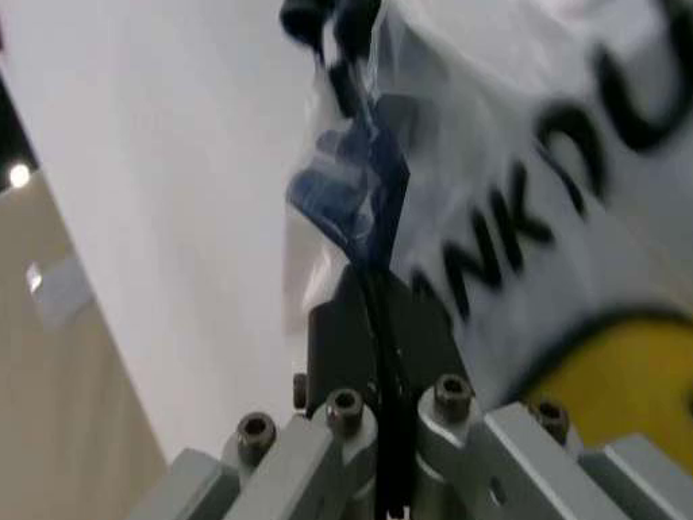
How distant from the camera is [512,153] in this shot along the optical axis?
0.546 ft

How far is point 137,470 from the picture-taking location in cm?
179.2

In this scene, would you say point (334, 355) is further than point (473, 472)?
Yes

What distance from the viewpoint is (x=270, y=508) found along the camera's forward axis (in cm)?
6.5

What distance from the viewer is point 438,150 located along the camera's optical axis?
0.619 feet

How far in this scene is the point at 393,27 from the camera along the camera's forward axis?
17.8 cm

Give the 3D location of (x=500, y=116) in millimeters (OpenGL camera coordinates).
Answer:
(56, 39, -166)

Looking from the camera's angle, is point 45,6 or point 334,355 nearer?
point 334,355

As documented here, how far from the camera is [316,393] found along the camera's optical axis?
0.10 meters

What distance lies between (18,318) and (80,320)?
253 mm

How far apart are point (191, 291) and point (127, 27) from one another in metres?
0.20

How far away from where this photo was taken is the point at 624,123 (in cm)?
12.5

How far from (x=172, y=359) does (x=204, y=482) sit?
1.848 feet

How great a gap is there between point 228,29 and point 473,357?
8.51 inches

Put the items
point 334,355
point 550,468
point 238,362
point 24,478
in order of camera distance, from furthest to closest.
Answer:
point 24,478 > point 238,362 > point 334,355 > point 550,468

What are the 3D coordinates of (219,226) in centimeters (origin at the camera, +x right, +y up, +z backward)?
(-10.9, 2.2, -37.1)

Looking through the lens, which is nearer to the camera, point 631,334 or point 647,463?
point 647,463

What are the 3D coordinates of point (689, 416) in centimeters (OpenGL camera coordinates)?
(10.7, -3.7, -14.0)

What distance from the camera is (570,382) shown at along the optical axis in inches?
6.55

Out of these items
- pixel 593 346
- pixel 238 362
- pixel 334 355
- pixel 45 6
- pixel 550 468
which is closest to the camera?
pixel 550 468

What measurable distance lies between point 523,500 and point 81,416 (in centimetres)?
212.6

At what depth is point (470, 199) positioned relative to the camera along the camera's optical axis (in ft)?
0.60

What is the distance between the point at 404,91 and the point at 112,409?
2.02m
